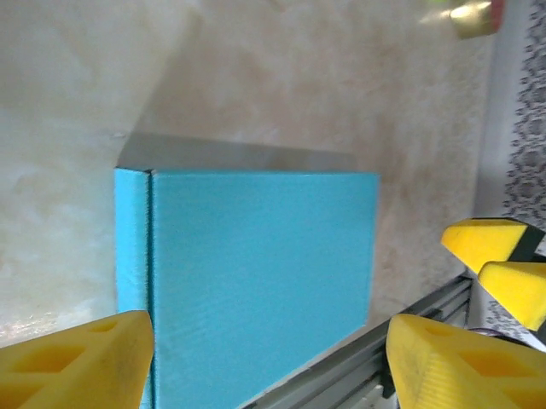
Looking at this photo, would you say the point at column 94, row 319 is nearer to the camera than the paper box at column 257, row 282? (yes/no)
yes
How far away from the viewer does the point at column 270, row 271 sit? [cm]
18.7 cm
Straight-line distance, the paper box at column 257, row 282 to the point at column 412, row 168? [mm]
289 mm
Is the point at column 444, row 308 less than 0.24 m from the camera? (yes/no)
no
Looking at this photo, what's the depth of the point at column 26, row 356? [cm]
6.7 cm
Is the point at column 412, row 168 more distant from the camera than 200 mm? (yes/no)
yes
